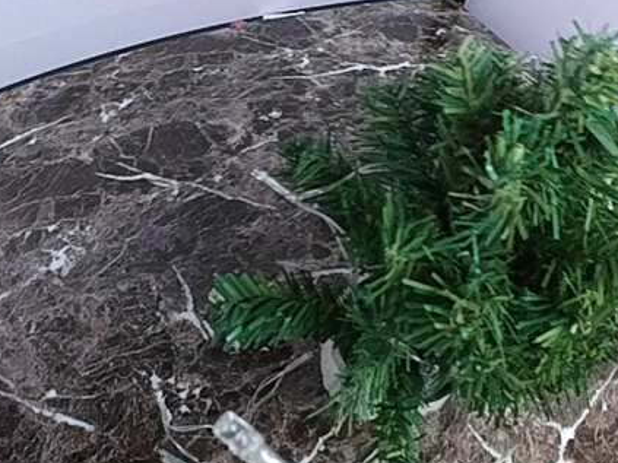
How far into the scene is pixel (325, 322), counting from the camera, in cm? 26.3 centimetres
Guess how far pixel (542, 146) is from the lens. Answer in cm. 14.0 centimetres
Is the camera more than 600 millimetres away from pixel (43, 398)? no
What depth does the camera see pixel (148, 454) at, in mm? 306 millimetres
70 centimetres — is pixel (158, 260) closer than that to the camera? yes
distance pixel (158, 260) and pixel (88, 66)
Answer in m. 0.276 metres
